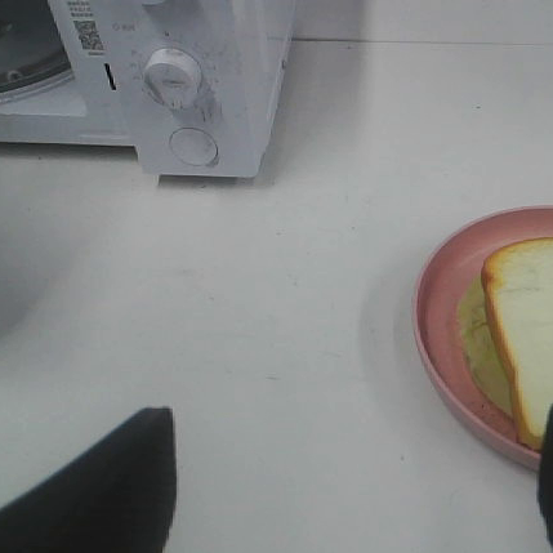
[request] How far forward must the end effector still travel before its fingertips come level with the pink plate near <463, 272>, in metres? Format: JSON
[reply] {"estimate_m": 0.328}
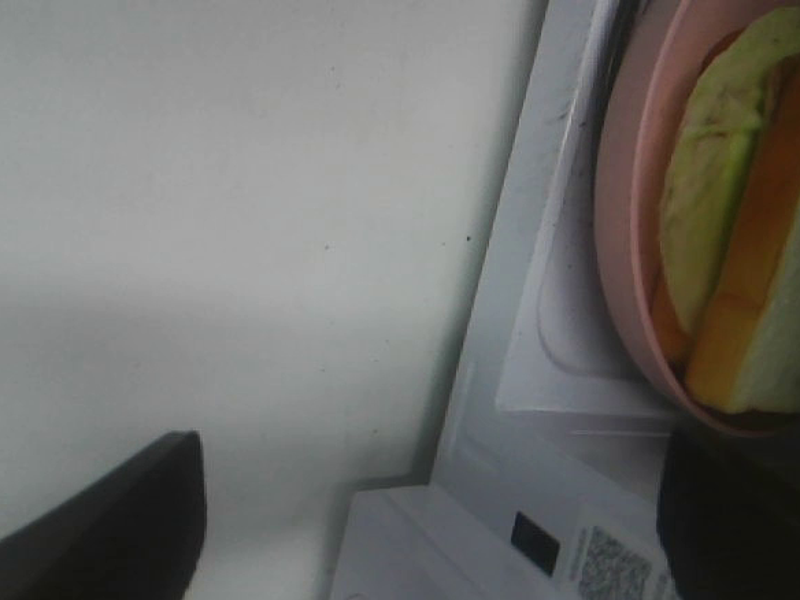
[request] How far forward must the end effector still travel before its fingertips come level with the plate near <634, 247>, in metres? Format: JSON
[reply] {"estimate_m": 0.106}
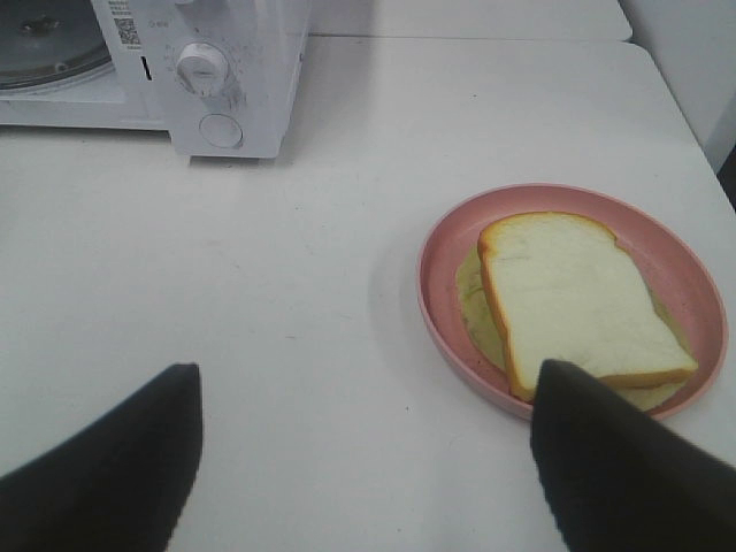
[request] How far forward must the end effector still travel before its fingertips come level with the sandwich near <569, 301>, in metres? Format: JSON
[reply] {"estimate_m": 0.233}
